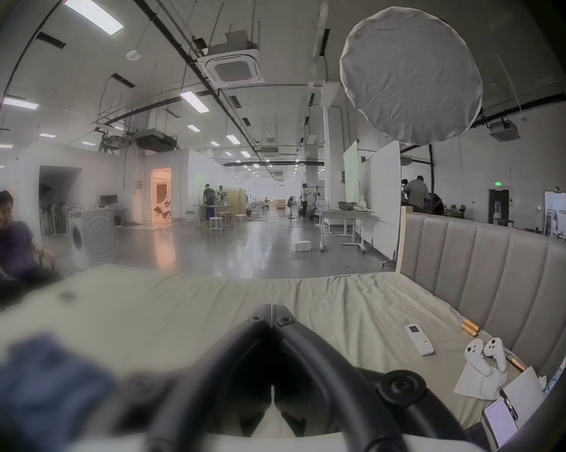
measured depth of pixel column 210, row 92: 3.59 metres
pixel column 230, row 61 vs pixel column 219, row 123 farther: Pixel column 219, row 123
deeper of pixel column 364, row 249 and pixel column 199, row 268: Pixel column 364, row 249
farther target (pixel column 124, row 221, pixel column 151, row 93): Pixel column 124, row 221
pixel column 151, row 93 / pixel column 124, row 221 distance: 4.79 metres
